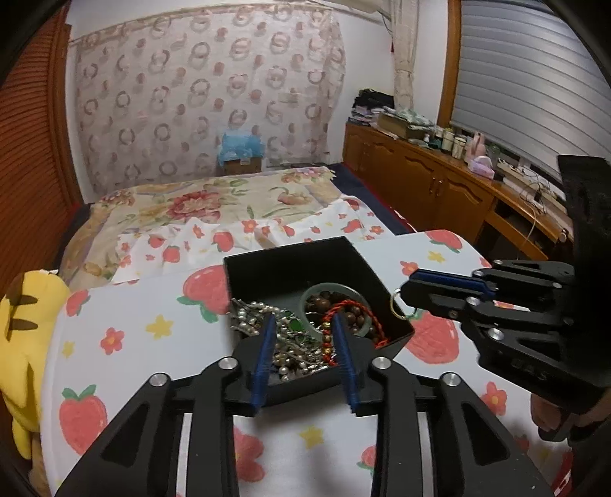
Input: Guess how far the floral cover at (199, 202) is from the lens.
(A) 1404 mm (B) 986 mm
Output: B
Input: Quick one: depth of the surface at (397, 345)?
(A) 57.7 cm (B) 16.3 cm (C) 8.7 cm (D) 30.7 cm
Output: B
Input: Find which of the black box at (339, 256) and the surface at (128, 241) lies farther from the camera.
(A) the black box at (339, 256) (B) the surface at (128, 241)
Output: B
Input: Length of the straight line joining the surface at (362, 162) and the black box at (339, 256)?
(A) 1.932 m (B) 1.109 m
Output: A
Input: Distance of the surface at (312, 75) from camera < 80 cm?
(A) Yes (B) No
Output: B
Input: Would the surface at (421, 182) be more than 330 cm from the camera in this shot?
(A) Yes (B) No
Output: B
